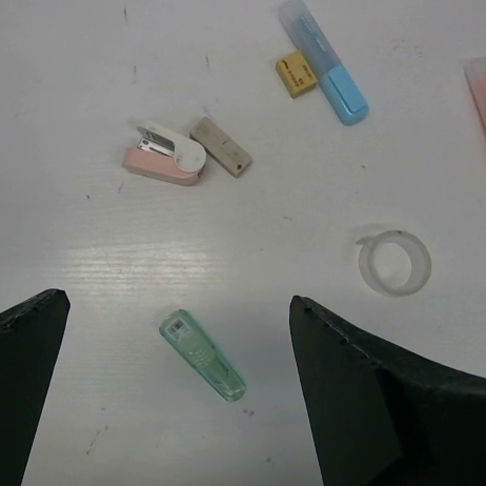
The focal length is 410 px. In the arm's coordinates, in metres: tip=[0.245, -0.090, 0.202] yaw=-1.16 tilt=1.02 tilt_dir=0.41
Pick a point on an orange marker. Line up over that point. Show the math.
Orange marker: pixel (485, 81)
Going straight down, the gripper lands at: (188, 307)
Gap right in the picture ≈ 0.244 m
Gap up in the picture ≈ 0.185 m
Picture right, in the arm's axes = (cos(yaw), sin(yaw)) = (cos(-1.16), sin(-1.16)) = (0.399, -0.917)
Picture up, in the arm's axes = (-sin(yaw), cos(yaw)) = (0.917, 0.399)
Move = gap right · picture right + gap up · picture up = 0.244 · (0.399, -0.917) + 0.185 · (0.917, 0.399) = (0.267, -0.150) m
New position = tip + move = (0.245, -0.090) + (0.267, -0.150) = (0.512, -0.240) m
Distance to move = √(0.267² + (-0.150)²) = 0.306 m
Lined up before moving (within 0.02 m)? 0.306 ≥ 0.02, so no
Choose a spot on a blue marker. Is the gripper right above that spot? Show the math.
Blue marker: pixel (341, 89)
Going straight down, the gripper lands at: (188, 307)
Gap right in the picture ≈ 0.125 m
Gap up in the picture ≈ 0.176 m
Picture right, in the arm's axes = (cos(yaw), sin(yaw)) = (cos(-1.16), sin(-1.16)) = (0.399, -0.917)
Picture up, in the arm's axes = (-sin(yaw), cos(yaw)) = (0.917, 0.399)
Move = gap right · picture right + gap up · picture up = 0.125 · (0.399, -0.917) + 0.176 · (0.917, 0.399) = (0.211, -0.044) m
New position = tip + move = (0.245, -0.090) + (0.211, -0.044) = (0.456, -0.134) m
Distance to move = √(0.211² + (-0.044)²) = 0.216 m
Lined up (within 0.02 m)? 0.216 ≥ 0.02, so no
